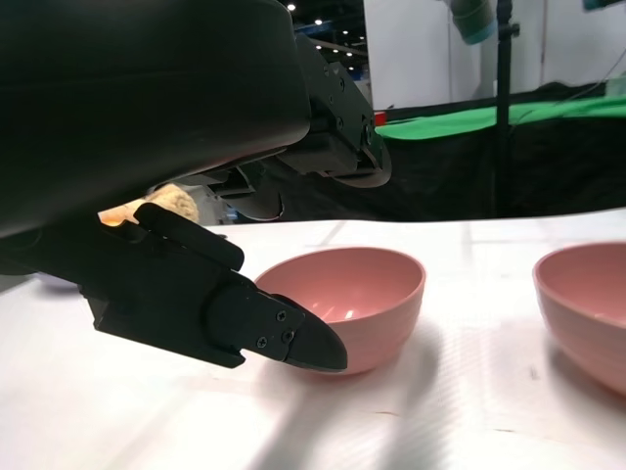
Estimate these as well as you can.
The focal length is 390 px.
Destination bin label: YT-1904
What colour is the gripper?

The gripper is black.

What is the depth value of the spot at (552, 279) (cm)?

around 24.8 cm

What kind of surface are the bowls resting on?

A white tabletop

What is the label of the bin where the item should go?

YT-1904

The spot at (423, 61) is how far from the camera (cm)?

around 190.3 cm

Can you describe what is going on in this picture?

A black robotic gripper reaches in from the left, with one of its fingers in front of a pink bowl. Another pink bowl is partly visible at the right edge, and both rest on a white surface. Behind them are black and green material and pale panels.

Is the distance from the camera to the spot at (170, 260) smaller than the distance from the camera to the spot at (481, 277)? Reply YES or NO.

YES

Nearer to camera: the green cloth at (460, 119), or the spot at (205, 78)?

the spot at (205, 78)

